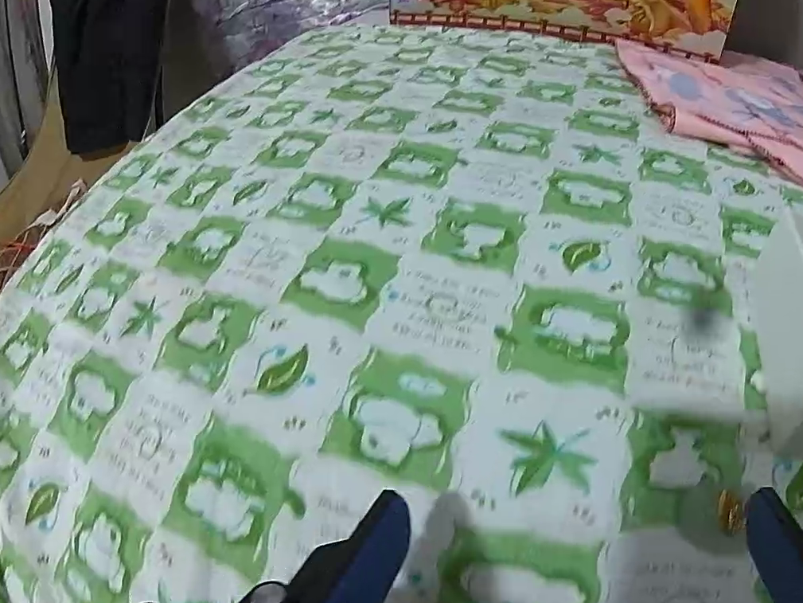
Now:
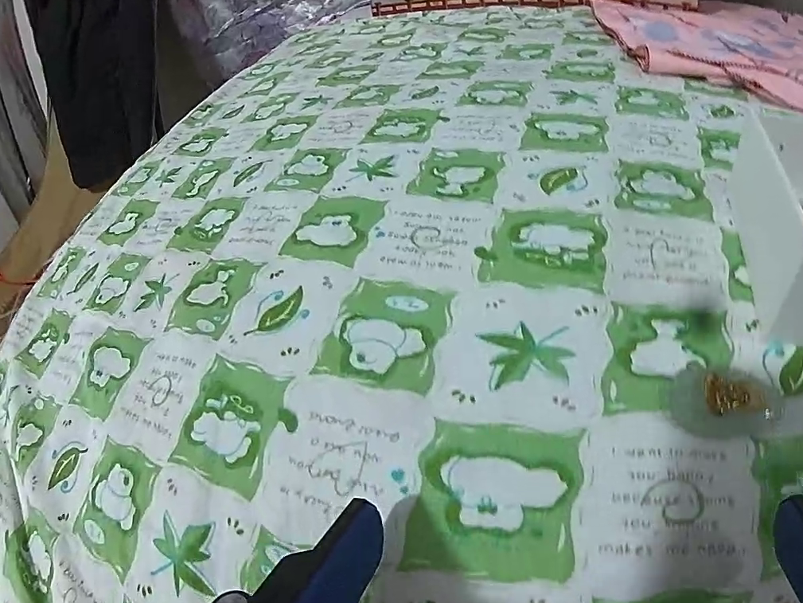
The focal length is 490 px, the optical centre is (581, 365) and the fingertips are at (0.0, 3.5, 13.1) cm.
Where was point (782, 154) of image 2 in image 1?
out of view
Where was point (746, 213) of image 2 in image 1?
[768, 317]
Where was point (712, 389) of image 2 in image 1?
[725, 507]
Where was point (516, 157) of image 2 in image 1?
[538, 221]
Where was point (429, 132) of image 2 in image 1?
[446, 176]
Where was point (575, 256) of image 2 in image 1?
[597, 350]
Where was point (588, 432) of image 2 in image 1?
[606, 546]
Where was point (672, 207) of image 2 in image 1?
[692, 297]
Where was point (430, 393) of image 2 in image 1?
[448, 491]
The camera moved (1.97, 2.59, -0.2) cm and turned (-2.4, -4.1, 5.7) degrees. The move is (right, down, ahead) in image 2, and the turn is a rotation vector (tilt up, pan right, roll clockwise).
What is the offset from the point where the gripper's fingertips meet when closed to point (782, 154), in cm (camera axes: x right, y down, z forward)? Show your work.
Same point in image 1: out of view, so can't triangulate
Depth: about 19.4 cm
Right of the camera: about 9.1 cm
Down from the camera: about -9.6 cm
From the fingertips = (right, down, depth) - fingertips = (9.1, -9.6, 19.4) - (0.0, 3.5, 13.1) = (9.1, -13.1, 6.3) cm
Between the fingers? no
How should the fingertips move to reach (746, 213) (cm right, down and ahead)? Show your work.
Same point in image 1: (768, 317)
Lens distortion: too large to triangulate
Depth: about 18.6 cm
Right of the camera: about 6.7 cm
Down from the camera: about -6.2 cm
From the fingertips = (right, down, depth) - fingertips = (6.7, -6.2, 18.6) - (0.0, 3.5, 13.1) = (6.7, -9.7, 5.5) cm
Between the fingers? no
